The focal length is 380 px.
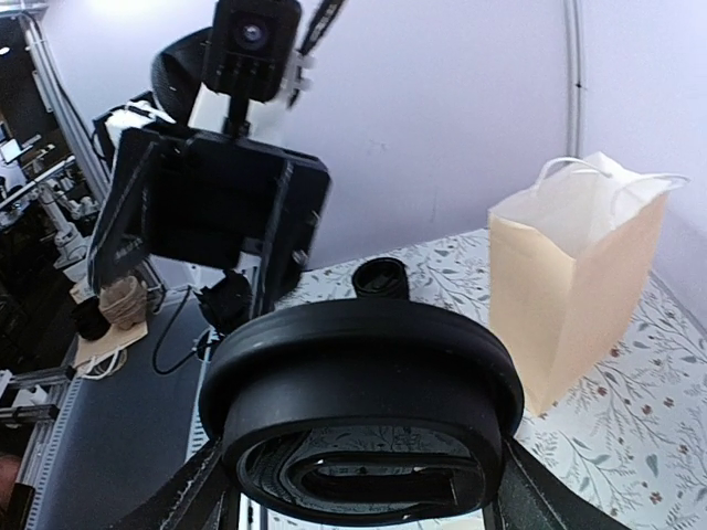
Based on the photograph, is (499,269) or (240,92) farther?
(499,269)

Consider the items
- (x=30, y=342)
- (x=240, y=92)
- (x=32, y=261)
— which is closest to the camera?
(x=240, y=92)

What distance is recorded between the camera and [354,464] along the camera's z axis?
0.250 feet

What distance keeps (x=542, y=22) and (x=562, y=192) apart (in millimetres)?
456

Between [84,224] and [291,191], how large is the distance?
1.377 meters

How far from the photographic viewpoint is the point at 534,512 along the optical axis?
2.38 inches

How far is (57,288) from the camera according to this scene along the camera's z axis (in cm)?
281.2

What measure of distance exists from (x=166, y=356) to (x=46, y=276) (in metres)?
3.682

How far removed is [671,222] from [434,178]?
0.482m

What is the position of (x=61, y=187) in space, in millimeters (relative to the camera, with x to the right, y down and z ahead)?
(-792, -203, 787)

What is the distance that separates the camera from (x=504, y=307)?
0.401 m

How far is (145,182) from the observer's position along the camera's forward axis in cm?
14.3

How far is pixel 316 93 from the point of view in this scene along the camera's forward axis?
0.633m

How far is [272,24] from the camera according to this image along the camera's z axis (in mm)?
130

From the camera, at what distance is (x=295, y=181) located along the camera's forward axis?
0.161 m

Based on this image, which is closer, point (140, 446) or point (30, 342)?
point (140, 446)

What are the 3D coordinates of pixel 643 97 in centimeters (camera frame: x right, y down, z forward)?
(49.8, -28.5, 47.5)

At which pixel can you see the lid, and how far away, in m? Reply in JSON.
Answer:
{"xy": [359, 409], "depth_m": 0.061}
